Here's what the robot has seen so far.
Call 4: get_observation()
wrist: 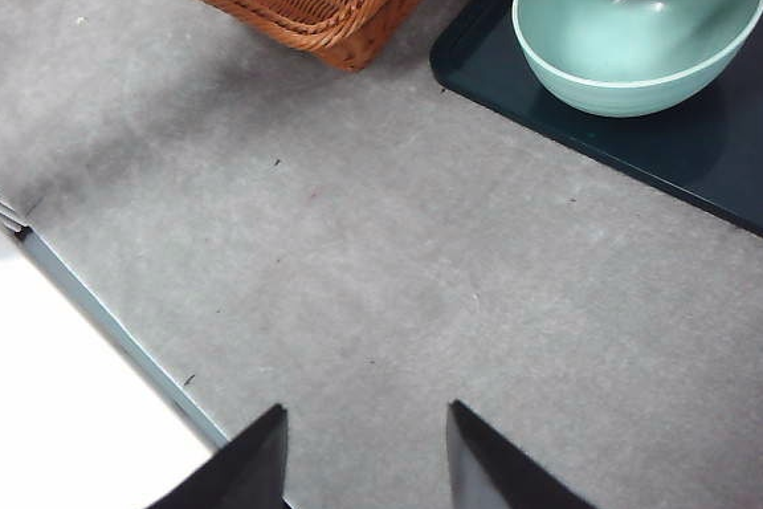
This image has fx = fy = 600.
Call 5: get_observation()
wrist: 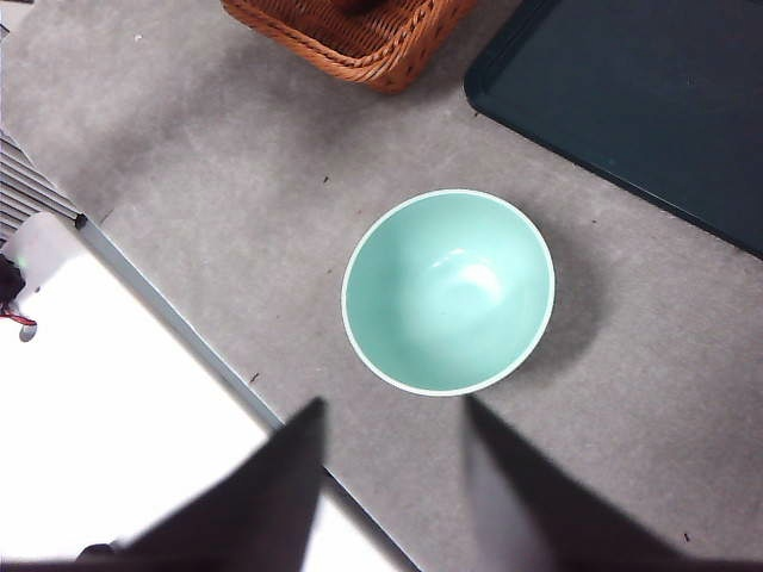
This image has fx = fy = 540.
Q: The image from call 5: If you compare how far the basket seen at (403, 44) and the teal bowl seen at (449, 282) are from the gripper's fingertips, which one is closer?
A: the teal bowl
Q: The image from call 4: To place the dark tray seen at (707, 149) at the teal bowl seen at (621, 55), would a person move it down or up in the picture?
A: up
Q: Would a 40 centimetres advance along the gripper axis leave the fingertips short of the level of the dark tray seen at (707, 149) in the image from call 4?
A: no
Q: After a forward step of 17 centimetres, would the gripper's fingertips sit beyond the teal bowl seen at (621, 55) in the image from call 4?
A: no
